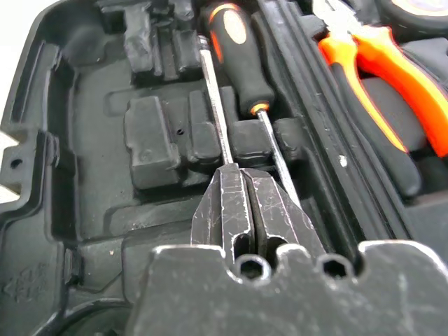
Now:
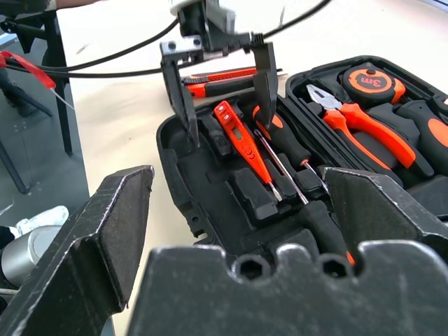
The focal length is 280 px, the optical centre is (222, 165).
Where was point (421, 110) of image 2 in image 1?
out of view
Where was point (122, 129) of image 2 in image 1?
[27, 13]
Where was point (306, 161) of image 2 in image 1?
[263, 107]
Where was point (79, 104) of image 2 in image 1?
out of view
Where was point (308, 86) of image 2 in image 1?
out of view
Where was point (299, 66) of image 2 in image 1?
out of view
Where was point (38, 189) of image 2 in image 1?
hidden
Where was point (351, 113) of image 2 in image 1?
[370, 43]
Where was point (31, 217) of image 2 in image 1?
hidden
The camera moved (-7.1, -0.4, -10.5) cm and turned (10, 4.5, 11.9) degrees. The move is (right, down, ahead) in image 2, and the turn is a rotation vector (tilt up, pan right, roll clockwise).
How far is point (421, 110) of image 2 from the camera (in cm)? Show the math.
In image 1: out of view, so can't triangulate
Depth ≈ 27.6 cm
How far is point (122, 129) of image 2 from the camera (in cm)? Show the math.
In image 1: (27, 13)
Lens distortion: small
With the camera's turn undone = (27, 13) rotated by (-10, -4.5, -11.9) degrees = (-16, 108)
Shift in x = -16 − 122 = -138 px
Pixels from centre = -16 − 222 = -238 px
Depth = (focal length × move right − pixels from centre × move ahead) ÷ shift = (280 × (-7.1) − (-238) × (-10.5)) ÷ (-138) = (-1988 − 2499) ÷ (-138) = -4487 ÷ (-138) = 32.5 cm
